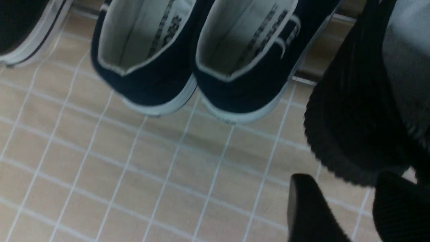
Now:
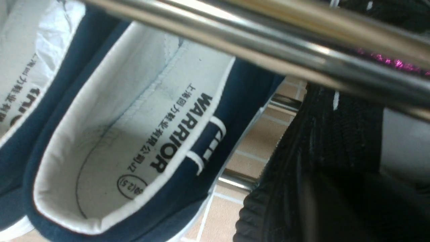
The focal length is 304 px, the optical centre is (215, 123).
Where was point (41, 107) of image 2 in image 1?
[189, 20]
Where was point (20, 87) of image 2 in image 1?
[166, 17]
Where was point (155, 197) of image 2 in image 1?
[258, 63]
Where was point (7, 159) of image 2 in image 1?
[175, 49]
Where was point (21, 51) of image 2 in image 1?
out of view
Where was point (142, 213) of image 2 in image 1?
[252, 72]
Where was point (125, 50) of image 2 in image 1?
out of view
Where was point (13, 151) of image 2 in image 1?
[178, 45]
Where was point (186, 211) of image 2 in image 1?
[275, 82]
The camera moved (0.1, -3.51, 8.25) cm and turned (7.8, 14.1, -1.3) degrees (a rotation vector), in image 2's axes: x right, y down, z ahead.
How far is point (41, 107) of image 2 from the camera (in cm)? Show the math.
In image 1: (189, 20)
Lens distortion: small
Corrected for the turn = (189, 20) rotated by (-7.8, -14.1, 1.3) degrees = (115, 59)
Disparity in x = 115 - 41 = 74 px
Pixels from centre = 115 - 215 = -100 px
Depth = (focal length · move right - pixels from centre · move ahead) / disparity = (304 · 0.1 - (-100) · 8.25) / 74 = (30.4 - (-825)) / 74 = 855.4 / 74 = 11.6 cm
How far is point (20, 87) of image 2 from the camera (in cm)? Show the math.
In image 1: (166, 17)
Lens distortion: small
Corrected for the turn = (166, 17) rotated by (-7.8, -14.1, 1.3) degrees = (90, 54)
Disparity in x = 90 - 20 = 70 px
Pixels from centre = 90 - 215 = -125 px
Depth = (focal length · move right - pixels from centre · move ahead) / disparity = (304 · 0.1 - (-125) · 8.25) / 70 = (30.4 - (-1031.25)) / 70 = 1061.65 / 70 = 15.2 cm
